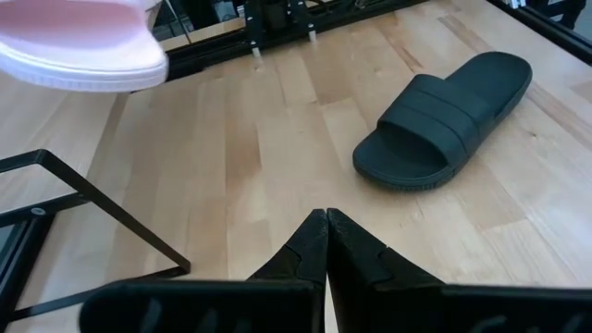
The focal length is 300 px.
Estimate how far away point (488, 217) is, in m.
0.271
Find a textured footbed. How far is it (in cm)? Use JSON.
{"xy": [400, 161], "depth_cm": 30.3}
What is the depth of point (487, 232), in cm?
26.4
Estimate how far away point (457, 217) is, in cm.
27.8
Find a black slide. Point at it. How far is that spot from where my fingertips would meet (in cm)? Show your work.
Where the fingertips would meet: at (326, 222), depth: about 11.0 cm
Black slide: at (445, 114), depth: about 28.5 cm
Ahead = object depth - fingertip depth = 28.5 - 11.0 = 17.5 cm
Right of the fingertips: about 13.0 cm
Down from the fingertips: about -7.2 cm
Straight-line distance = sqrt(ahead^2 + right^2 + down^2) = sqrt(17.5^2 + 13.0^2 + (-7.2)^2) = 23.0 cm
